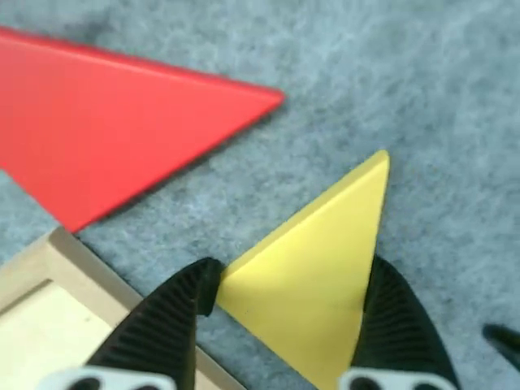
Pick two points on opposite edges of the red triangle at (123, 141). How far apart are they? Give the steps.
True span ~ 3.9 cm
Opposite edges: (108, 212), (142, 60)
Span in the image = sqrt((142 - 108)**2 + (212 - 60)**2) = 156 px
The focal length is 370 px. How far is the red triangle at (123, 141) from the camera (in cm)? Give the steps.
Depth = focal length * true span / span in the image = 370 * 3.9 / 156 = 9.2 cm
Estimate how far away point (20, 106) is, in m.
0.082
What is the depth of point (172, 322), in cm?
8.9
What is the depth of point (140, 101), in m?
0.082
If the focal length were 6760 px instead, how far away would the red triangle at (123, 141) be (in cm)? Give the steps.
Depth = focal length * true span / span in the image = 6760 * 3.9 / 156 = 169.0 cm
